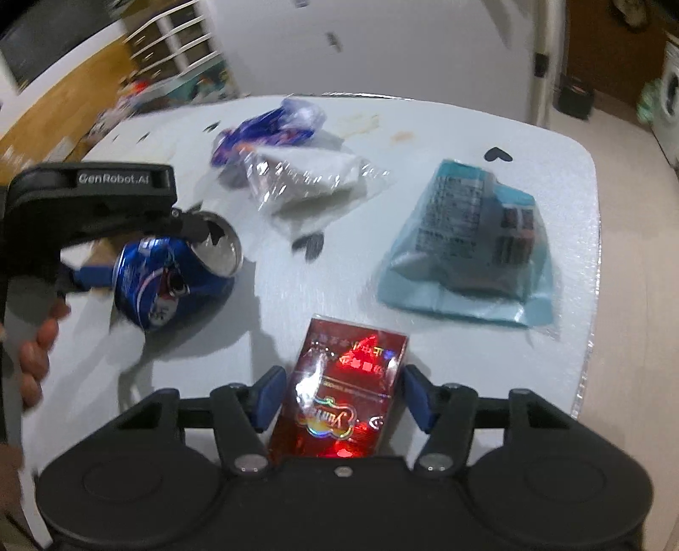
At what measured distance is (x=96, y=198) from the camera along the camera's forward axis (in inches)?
3.40

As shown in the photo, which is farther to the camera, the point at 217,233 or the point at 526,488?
the point at 217,233

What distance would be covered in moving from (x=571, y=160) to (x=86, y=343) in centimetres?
51.1

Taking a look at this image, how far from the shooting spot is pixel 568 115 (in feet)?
4.686

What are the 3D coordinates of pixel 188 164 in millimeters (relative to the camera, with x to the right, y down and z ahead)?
(-214, -179, 364)

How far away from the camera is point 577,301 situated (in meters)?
0.164

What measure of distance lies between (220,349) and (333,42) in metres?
0.973

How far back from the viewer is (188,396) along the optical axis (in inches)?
7.37

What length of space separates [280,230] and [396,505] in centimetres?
23.1

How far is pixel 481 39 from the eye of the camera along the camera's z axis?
1.738ft

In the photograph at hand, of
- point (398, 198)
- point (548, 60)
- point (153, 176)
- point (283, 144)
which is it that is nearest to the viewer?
point (153, 176)

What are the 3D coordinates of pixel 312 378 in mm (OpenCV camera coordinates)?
(-14, 36, 133)

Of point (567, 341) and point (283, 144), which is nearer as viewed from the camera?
point (567, 341)

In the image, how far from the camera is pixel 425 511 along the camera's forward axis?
43mm

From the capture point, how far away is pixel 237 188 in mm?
297

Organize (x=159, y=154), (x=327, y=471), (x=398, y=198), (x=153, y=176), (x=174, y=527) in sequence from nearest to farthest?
1. (x=174, y=527)
2. (x=327, y=471)
3. (x=153, y=176)
4. (x=398, y=198)
5. (x=159, y=154)

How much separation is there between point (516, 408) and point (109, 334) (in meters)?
0.314

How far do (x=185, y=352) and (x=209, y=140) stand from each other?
333 millimetres

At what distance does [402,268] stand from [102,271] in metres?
0.198

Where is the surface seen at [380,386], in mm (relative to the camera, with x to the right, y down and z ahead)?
(14, 38, 126)

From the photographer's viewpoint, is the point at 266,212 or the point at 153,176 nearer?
the point at 153,176

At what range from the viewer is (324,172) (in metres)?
0.236

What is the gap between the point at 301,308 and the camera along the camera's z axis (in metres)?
0.205
